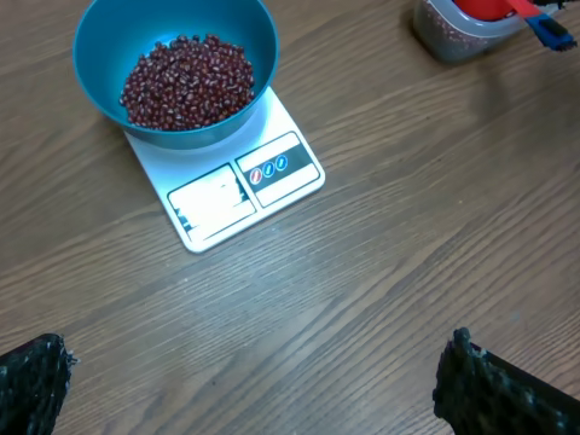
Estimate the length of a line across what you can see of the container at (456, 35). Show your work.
Real size: about 9.5 cm
Opposite edges: (412, 23), (501, 43)
Size in pixels = sqrt((501 - 412)^2 + (43 - 23)^2) = 91 px
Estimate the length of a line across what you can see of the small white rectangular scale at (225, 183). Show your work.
Real size: about 15.0 cm
Opposite edges: (159, 196), (295, 124)
Size in pixels = sqrt((295 - 159)^2 + (196 - 124)^2) = 154 px
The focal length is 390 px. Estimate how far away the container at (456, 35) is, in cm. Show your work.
Distance = focal length * real size / size in pixels = 390 * 9.5 / 91 = 40.7 cm
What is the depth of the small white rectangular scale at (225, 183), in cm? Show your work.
Distance = focal length * real size / size in pixels = 390 * 15.0 / 154 = 38.0 cm
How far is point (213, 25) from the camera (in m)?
0.385
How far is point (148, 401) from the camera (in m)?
0.332
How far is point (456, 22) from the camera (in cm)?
38.5
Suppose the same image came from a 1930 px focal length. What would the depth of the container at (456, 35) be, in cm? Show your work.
Distance = focal length * real size / size in pixels = 1930 * 9.5 / 91 = 201.5 cm
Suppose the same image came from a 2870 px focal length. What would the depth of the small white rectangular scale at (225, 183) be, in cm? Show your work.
Distance = focal length * real size / size in pixels = 2870 * 15.0 / 154 = 279.5 cm
